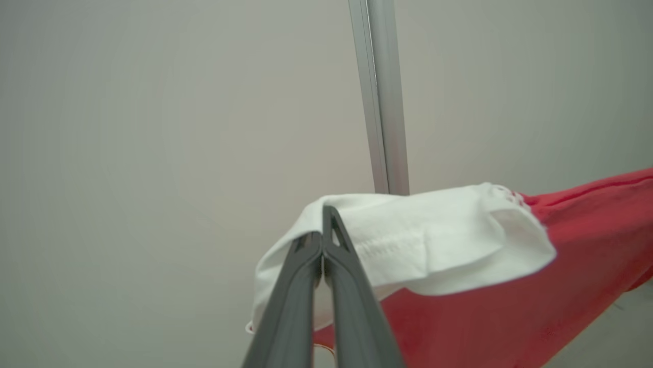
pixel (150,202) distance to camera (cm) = 34.4
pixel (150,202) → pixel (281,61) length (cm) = 27.5
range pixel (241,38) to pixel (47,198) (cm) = 32.6
